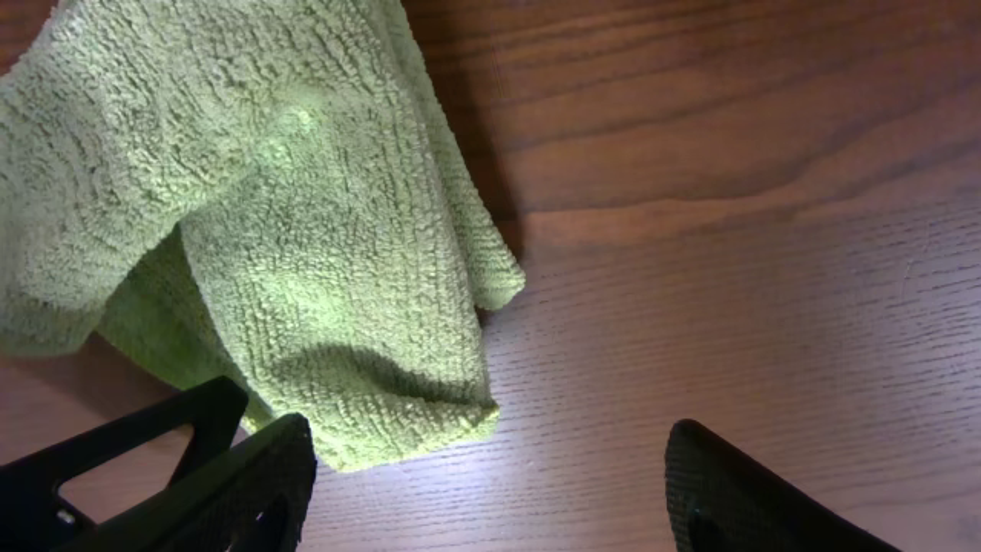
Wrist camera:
What lateral offset separates the cloth at [278, 230] from the gripper's fingertips (m)?
left 0.060
Robot self-check: advance 0.04 meters in gripper direction; still short of the cloth at [278, 230]?
yep
